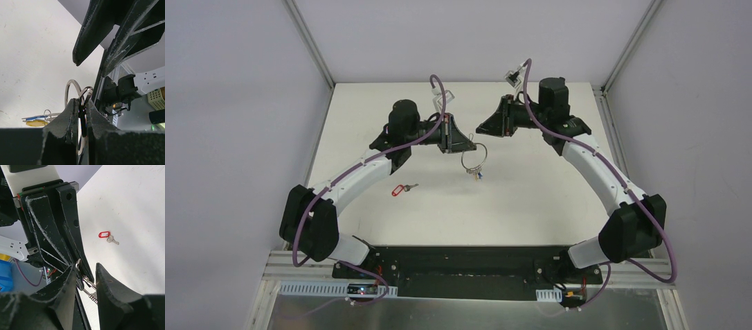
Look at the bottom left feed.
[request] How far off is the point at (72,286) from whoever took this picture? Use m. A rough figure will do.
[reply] approximately 0.11 metres
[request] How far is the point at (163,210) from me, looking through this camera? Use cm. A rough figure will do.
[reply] approximately 41 centimetres
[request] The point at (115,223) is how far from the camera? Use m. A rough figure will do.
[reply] approximately 0.51 metres
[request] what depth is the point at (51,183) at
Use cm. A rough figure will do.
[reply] approximately 17 centimetres
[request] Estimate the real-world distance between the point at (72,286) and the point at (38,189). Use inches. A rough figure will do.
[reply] approximately 4 inches
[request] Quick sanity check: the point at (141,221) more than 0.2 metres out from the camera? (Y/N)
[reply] Y
